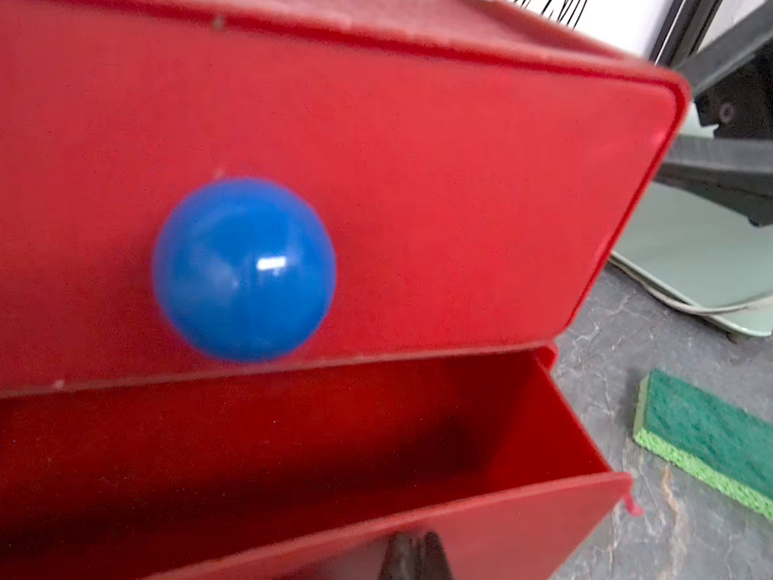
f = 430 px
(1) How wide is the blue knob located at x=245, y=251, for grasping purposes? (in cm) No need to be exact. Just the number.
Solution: 3
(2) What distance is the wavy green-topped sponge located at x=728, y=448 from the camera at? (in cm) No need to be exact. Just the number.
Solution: 30
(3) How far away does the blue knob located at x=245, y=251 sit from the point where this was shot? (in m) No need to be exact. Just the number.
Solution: 0.07
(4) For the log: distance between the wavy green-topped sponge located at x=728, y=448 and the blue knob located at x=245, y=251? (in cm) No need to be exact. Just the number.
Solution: 35
